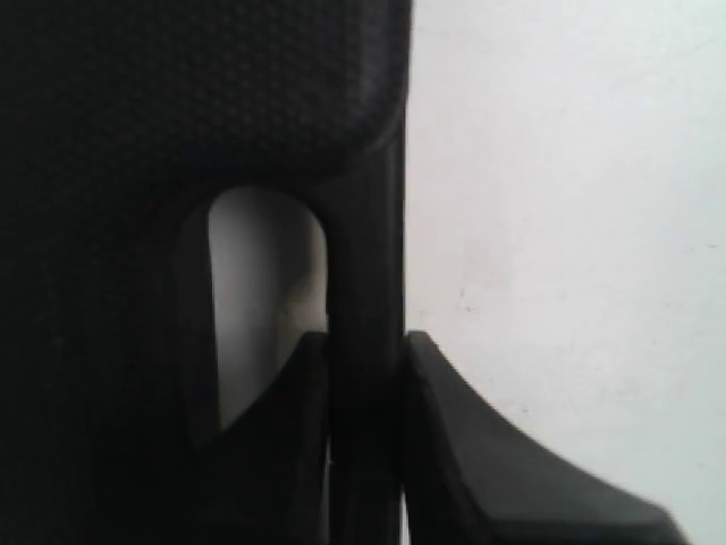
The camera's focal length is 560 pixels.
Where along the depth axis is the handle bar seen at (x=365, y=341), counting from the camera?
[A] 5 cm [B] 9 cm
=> B
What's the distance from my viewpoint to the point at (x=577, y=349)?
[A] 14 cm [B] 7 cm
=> A
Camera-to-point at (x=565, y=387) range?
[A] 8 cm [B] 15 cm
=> B
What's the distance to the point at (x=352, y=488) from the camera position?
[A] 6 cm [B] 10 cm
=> B
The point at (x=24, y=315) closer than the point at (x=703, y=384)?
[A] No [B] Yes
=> B
